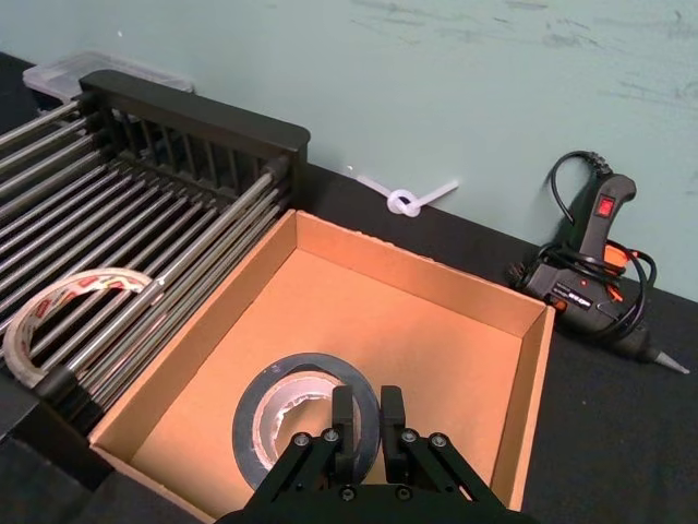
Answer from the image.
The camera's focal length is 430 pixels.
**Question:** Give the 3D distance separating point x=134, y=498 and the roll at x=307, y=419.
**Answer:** I'd say 3.9 in.

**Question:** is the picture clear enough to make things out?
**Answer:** yes, it's evenly lit and mostly sharp, though a bit grainy.

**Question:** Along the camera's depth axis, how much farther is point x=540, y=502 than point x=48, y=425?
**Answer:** I'd say 2.2 in.

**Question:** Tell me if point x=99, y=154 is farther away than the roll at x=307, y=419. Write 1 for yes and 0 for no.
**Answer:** 1

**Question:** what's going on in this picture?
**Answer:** a black gripper is reaching over an open cardboard box with rolls of tape in it, next to a rack of metal rods and a black hot glue gun on a dark surface.

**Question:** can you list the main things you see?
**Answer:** cardboard box, tape rolls, metal rod rack, glue gun, knotted white strip, plastic container, black gripper

